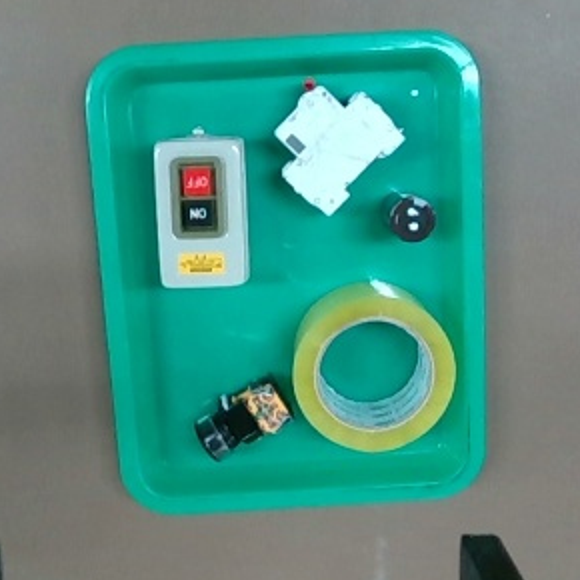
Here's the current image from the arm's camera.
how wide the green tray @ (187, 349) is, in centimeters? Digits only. 26.8
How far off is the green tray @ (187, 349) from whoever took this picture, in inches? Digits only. 22.6
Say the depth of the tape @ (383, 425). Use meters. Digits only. 0.542
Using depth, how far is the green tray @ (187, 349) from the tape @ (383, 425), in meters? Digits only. 0.153
